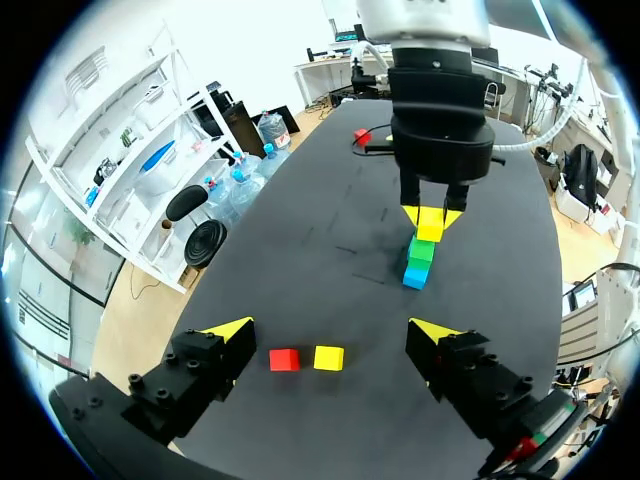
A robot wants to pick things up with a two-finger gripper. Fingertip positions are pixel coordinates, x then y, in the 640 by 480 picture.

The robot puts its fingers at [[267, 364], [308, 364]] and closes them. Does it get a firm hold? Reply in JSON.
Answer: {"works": true}

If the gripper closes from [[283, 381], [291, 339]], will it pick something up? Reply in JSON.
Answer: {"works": true}

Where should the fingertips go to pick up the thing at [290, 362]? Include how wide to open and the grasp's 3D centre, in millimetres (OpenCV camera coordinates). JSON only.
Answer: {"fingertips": [[274, 378], [299, 341]], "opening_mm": 70, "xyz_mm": [-60, 162, 259]}

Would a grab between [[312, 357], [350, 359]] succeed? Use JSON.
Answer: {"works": true}

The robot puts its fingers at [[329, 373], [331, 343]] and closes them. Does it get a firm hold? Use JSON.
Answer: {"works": true}

